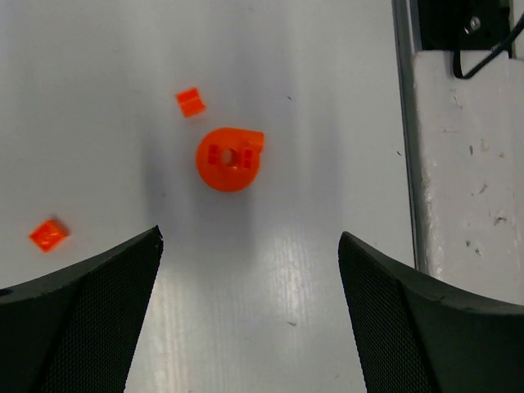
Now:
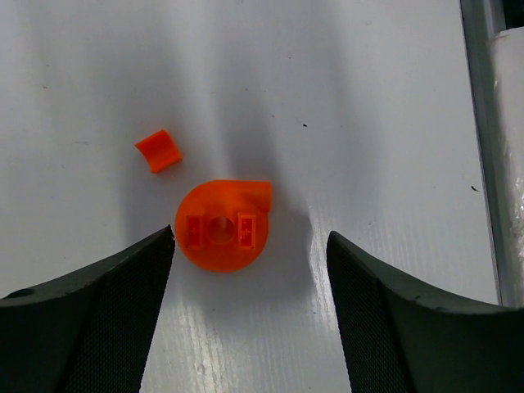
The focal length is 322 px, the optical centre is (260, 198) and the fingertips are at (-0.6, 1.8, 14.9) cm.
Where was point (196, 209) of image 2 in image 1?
[214, 142]
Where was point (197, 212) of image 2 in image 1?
[216, 143]
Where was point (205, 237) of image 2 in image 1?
[220, 160]
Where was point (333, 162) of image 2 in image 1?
[306, 124]
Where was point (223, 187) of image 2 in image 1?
[233, 132]
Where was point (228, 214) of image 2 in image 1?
[235, 148]
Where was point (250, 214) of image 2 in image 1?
[250, 149]
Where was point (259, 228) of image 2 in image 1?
[255, 160]
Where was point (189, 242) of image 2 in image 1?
[208, 161]
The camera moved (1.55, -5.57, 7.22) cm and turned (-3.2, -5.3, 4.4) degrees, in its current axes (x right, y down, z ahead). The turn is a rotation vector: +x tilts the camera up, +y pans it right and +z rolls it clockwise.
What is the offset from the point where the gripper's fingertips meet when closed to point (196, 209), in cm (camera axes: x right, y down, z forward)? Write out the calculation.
In image 1: (214, 142)
Lens distortion: small
Corrected for the turn = (214, 142) rotated by (3.2, 5.3, -4.4) degrees = (239, 126)
Parallax in y = 126 - 209 = -83 px
Pixels from centre = 126 - 198 = -72 px
Depth = (focal length * move down - pixels from centre * move ahead) / parallax = (322 * (-5.57) - (-72) * 7.22) / (-83) = (-1793.54 - (-519.84)) / (-83) = -1273.7 / (-83) = 15.3 cm
Right of the camera = (x - centre x) * depth / focal length = (196 - 260) * 15.3 / 322 = -3.0 cm
Down from the camera = (y - centre y) * depth / focal length = (209 - 198) * 15.3 / 322 = 0.5 cm
From the fingertips = (right, down, depth) - fingertips = (-3.0, 0.5, 15.3) - (-0.6, 1.8, 14.9) = (-2.4, -1.3, 0.4) cm
Is that point where the fingertips would close? maybe
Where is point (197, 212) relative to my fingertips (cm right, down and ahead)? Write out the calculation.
In image 1: (216, 143)
Lens distortion: small
Corrected for the turn = (216, 143) rotated by (3.2, 5.3, -4.4) degrees = (241, 127)
Parallax in y = 127 - 212 = -85 px
Pixels from centre = 127 - 198 = -71 px
Depth = (focal length * move down - pixels from centre * move ahead) / parallax = (322 * (-5.57) - (-71) * 7.22) / (-85) = (-1793.54 - (-512.62)) / (-85) = -1280.92 / (-85) = 15.1 cm
Right of the camera = (x - centre x) * depth / focal length = (197 - 260) * 15.1 / 322 = -3.0 cm
Down from the camera = (y - centre y) * depth / focal length = (212 - 198) * 15.1 / 322 = 0.7 cm
From the fingertips = (right, down, depth) - fingertips = (-3.0, 0.7, 15.1) - (-0.6, 1.8, 14.9) = (-2.4, -1.1, 0.2) cm
Is that point where the fingertips would close? maybe
